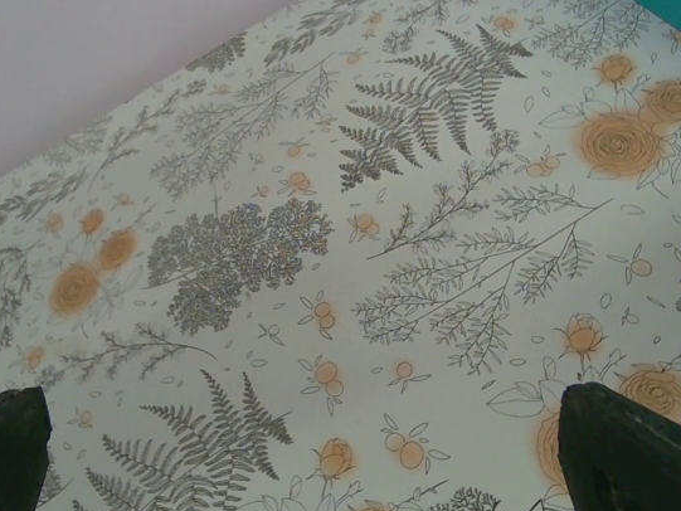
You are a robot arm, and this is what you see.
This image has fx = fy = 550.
Q1. Should the hand be moved left or right to match up with the flowered cloth near <458, 234>? Answer in JSON.
A1. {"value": "right"}

Q2. If the end effector travels 40 cm straight along where it's pointed, does it stop short of the flowered cloth near <458, 234>? Answer in JSON.
A2. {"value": false}

